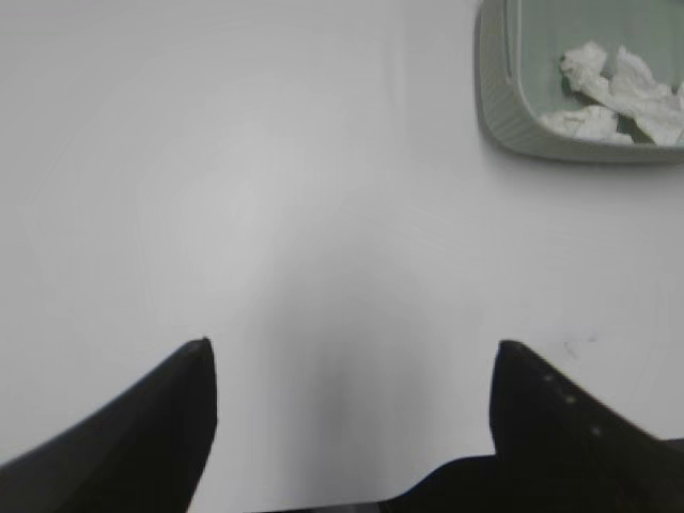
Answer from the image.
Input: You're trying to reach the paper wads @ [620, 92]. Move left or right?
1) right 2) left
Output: 1)
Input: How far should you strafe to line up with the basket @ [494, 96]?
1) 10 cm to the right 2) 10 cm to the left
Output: 1)
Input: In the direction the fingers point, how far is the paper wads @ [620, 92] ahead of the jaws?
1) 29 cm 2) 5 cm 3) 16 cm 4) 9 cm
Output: 1)
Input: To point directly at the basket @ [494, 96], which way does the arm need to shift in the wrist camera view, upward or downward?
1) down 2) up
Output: 2)
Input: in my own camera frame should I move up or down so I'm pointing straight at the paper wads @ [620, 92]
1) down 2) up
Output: 2)
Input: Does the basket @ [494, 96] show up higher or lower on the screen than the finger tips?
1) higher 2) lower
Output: 1)
